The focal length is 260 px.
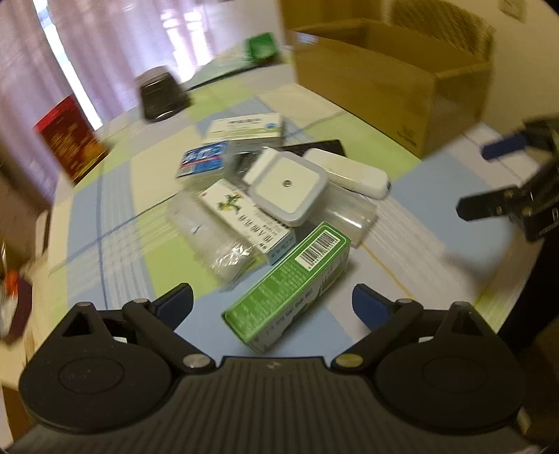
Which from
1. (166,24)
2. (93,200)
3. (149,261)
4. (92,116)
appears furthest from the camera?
(92,116)

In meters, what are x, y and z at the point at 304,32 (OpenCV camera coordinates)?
(0.062, -0.383, 0.419)

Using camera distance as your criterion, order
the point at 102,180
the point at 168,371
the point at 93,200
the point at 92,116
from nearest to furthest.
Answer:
1. the point at 168,371
2. the point at 93,200
3. the point at 102,180
4. the point at 92,116

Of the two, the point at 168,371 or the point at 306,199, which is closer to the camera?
the point at 168,371

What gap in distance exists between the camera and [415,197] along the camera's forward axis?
0.925 feet

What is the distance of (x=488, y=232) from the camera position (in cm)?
23.2

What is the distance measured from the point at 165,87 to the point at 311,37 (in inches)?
12.82

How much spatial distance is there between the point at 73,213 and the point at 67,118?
186 millimetres

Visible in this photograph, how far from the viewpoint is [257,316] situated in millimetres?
174

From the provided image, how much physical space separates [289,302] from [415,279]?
0.134 metres

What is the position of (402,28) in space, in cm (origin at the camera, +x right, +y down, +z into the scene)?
(26.4, -39.9, 37.4)

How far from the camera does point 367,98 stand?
1.143 ft

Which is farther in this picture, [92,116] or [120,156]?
[92,116]

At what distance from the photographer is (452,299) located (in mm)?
200

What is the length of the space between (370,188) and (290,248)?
0.117 metres

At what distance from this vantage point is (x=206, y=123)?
0.461 meters

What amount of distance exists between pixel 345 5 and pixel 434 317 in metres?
1.047

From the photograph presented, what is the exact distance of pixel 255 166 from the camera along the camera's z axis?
30.8cm

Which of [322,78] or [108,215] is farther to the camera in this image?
[322,78]

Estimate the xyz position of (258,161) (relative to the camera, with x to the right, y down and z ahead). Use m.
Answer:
(-0.019, -0.075, 0.309)

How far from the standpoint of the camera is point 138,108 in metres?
0.593

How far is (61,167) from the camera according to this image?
383 millimetres

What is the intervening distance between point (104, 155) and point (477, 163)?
696mm
